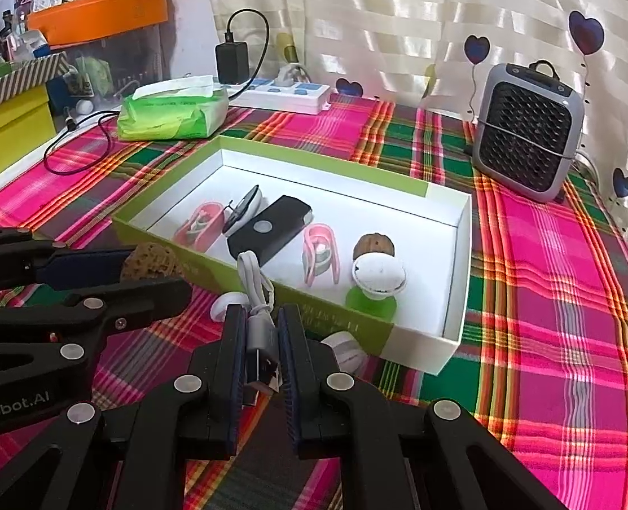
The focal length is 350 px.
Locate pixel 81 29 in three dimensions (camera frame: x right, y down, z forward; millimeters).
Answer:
(-359, -361, 371)

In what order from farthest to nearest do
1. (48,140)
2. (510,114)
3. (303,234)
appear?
(48,140)
(510,114)
(303,234)

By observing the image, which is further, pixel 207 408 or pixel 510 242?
pixel 510 242

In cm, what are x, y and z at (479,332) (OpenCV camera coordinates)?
(11.3, 5.3, 21.1)

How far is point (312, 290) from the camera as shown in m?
0.23

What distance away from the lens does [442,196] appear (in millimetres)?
272

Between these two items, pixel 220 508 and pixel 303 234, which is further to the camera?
pixel 303 234

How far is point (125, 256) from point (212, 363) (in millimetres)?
89

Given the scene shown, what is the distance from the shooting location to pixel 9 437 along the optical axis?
122mm

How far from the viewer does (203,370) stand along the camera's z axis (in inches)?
3.28

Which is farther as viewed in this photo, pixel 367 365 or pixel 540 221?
pixel 540 221

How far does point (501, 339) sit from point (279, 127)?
353 millimetres

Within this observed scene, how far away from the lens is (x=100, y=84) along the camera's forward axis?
465 mm

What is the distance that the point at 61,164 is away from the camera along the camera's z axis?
1.136 ft

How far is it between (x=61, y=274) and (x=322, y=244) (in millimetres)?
168

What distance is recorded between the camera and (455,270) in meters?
0.24

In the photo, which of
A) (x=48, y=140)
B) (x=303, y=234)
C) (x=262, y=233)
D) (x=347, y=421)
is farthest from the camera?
(x=48, y=140)

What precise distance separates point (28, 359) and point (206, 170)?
0.908 ft

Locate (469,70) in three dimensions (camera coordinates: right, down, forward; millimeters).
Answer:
(243, -264, 427)

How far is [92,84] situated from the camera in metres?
0.46

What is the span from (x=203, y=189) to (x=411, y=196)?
0.19m

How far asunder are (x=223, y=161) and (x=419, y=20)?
362mm

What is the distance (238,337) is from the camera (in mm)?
99
